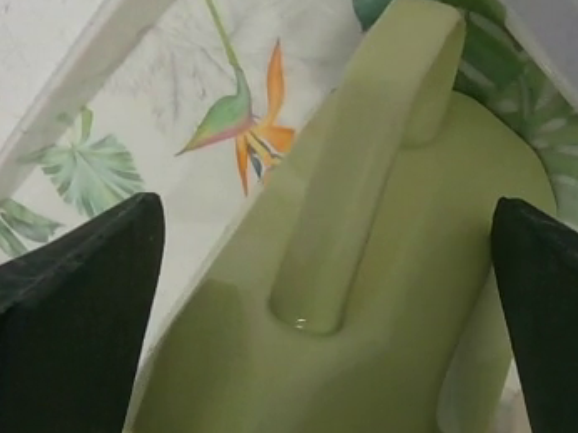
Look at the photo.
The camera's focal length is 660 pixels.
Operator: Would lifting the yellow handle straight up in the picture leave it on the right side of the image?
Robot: yes
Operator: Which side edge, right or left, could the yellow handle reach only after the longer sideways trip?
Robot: left
